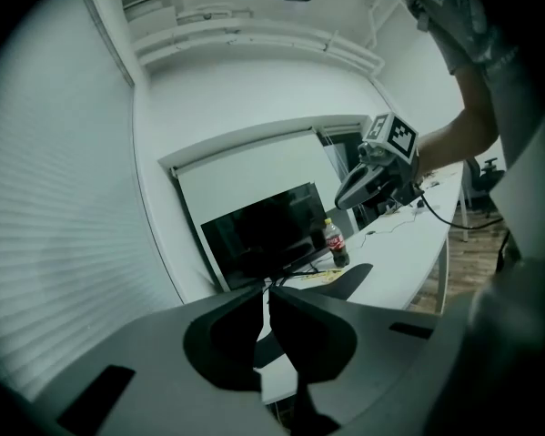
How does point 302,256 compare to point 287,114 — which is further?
point 287,114

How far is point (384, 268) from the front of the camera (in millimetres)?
464

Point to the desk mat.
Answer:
[346, 280]

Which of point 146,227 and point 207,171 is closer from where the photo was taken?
point 146,227

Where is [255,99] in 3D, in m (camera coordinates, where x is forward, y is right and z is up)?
(0.934, -0.137, 0.991)

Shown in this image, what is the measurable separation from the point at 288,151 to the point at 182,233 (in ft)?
3.419

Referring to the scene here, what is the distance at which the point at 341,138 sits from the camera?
1421 mm

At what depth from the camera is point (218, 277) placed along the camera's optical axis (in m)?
0.881

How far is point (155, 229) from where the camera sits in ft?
1.589

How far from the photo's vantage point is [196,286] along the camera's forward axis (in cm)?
64.6

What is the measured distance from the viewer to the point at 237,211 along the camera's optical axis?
0.637 meters

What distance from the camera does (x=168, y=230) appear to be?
23.97 inches

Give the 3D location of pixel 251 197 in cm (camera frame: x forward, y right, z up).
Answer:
(100.4, -15.5, 15.6)

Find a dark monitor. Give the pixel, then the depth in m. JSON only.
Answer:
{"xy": [264, 233], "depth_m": 0.666}

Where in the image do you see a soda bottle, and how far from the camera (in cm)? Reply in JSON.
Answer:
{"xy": [334, 244], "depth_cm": 62.9}

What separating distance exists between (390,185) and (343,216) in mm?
772

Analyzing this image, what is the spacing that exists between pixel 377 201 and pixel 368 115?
192.6 centimetres

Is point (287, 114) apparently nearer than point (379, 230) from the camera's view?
No

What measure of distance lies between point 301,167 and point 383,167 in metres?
1.002

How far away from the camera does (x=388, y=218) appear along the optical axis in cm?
89.9
